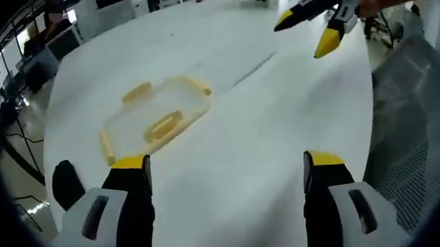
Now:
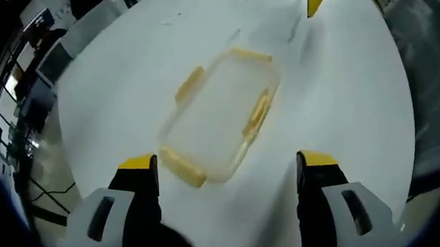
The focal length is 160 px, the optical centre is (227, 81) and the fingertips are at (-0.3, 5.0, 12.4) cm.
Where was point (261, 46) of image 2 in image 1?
[211, 80]
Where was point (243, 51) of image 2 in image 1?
[190, 80]
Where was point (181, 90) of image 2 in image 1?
[126, 95]
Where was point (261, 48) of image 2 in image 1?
[210, 81]
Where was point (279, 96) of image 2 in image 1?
[196, 125]
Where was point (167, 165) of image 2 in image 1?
[99, 145]
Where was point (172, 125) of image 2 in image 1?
[115, 120]
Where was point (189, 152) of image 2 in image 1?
[115, 140]
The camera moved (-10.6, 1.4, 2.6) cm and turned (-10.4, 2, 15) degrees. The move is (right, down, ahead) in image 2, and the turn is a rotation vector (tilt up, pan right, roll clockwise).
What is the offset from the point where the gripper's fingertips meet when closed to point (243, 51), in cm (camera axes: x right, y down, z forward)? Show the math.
Match in image 1: (190, 80)
Lens distortion: small
Without the rotation = (190, 80) rotated by (10.4, -2, -15) degrees = (181, 61)
Disparity in x = 181 - 243 = -62 px
Pixels from centre = 181 - 227 = -46 px
Depth = (focal length * move right - pixels from centre * move ahead) / disparity = (160 * (-10.6) - (-46) * 2.6) / (-62) = (-1696 - (-119.6)) / (-62) = -1576.4 / (-62) = 25.4 cm
Right of the camera = (x - centre x) * depth / focal length = (243 - 227) * 25.4 / 160 = 2.5 cm
Down from the camera = (y - centre y) * depth / focal length = (51 - 81) * 25.4 / 160 = -4.8 cm
Offset = (right, down, depth) - fingertips = (2.5, -4.8, 25.4) - (-0.3, 5.0, 12.4) = (2.8, -9.8, 13.0) cm
Between the fingers? no
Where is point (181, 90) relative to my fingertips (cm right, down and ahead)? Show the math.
Match in image 1: (126, 95)
Lens distortion: too large to triangulate
Depth ~ 19.2 cm
Right of the camera ~ -5.8 cm
Down from the camera ~ 1.1 cm
Offset = (right, down, depth) - fingertips = (-5.8, 1.1, 19.2) - (-0.3, 5.0, 12.4) = (-5.5, -3.9, 6.8) cm
Between the fingers? no
